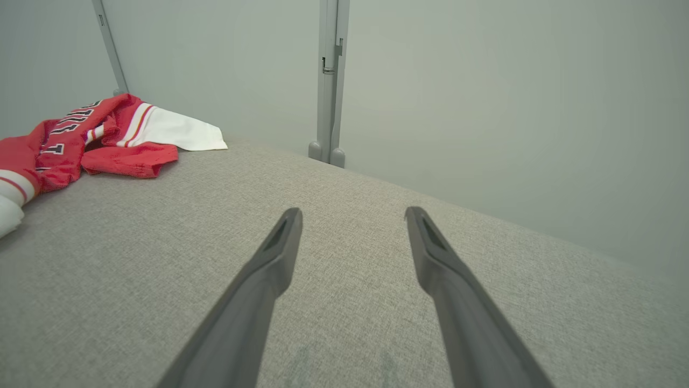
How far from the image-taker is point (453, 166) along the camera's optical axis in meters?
0.556

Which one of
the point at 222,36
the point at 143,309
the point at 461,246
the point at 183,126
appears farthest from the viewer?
the point at 222,36

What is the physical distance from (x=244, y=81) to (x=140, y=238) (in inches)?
24.66

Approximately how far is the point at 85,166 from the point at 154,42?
0.777 metres

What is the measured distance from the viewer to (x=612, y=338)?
0.557ft

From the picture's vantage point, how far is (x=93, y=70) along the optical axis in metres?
0.897

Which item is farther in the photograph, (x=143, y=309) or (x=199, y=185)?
(x=199, y=185)

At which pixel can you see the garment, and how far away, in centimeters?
(81,140), 28.1 centimeters

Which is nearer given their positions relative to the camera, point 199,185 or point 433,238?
point 433,238

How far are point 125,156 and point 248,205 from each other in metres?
0.167

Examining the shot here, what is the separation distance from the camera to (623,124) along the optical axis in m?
0.395

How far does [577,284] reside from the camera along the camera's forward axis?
21.0cm

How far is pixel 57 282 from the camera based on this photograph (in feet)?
0.554

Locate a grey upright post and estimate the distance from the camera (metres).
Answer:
[328,81], 0.606 metres

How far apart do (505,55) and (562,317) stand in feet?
1.389

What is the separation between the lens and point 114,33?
890mm

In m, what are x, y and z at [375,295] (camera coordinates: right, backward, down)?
(0.022, -0.177, 0.068)

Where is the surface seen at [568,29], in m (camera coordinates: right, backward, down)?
(0.339, -0.382, -0.248)

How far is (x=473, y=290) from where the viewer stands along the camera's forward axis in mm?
70
